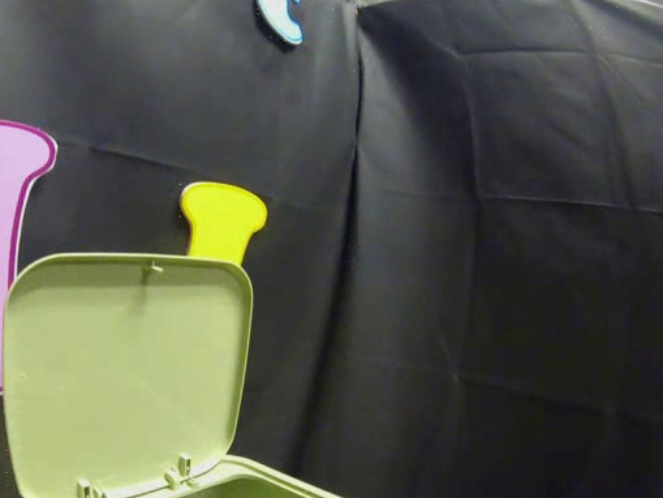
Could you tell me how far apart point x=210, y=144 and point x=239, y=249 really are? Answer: 0.177 metres or so.
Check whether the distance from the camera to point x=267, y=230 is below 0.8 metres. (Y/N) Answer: Y
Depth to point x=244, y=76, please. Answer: About 0.601 metres from the camera.
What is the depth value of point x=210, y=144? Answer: Depth: 0.538 metres.
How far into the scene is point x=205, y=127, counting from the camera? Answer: It's roughly 0.529 metres from the lens.
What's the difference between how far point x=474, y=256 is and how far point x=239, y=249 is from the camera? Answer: My estimate is 0.204 metres.
